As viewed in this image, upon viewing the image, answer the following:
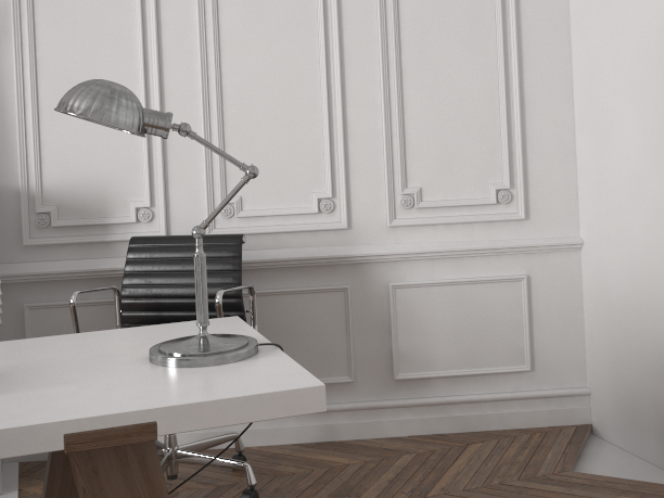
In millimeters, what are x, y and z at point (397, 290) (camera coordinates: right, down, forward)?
(278, 171, 4096)

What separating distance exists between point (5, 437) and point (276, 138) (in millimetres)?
2285

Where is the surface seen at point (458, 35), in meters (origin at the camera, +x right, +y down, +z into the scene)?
(0.54, -0.90, 3.99)

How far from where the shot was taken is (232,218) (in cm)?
405

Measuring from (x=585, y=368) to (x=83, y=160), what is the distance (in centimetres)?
230

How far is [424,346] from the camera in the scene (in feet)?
13.5

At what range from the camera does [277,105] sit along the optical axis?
400 centimetres

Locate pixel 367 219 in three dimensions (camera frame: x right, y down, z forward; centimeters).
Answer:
(15, -13, 407)

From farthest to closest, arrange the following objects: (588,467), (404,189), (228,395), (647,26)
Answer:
(404,189), (588,467), (647,26), (228,395)

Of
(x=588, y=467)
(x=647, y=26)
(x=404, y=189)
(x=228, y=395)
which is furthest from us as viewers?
(x=404, y=189)

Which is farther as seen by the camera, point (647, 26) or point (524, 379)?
point (524, 379)

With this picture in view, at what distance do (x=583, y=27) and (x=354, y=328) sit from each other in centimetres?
159

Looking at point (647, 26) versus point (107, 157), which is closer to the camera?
point (647, 26)

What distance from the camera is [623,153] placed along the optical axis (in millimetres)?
3739

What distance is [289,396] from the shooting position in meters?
2.09

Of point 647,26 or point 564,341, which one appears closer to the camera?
point 647,26

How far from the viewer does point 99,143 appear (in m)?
3.99

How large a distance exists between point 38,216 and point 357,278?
135 cm

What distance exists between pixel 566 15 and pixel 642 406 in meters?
1.63

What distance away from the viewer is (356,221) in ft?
13.3

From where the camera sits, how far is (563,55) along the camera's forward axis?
4013mm

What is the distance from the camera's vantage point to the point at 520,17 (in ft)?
13.1

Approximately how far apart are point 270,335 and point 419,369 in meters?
0.64
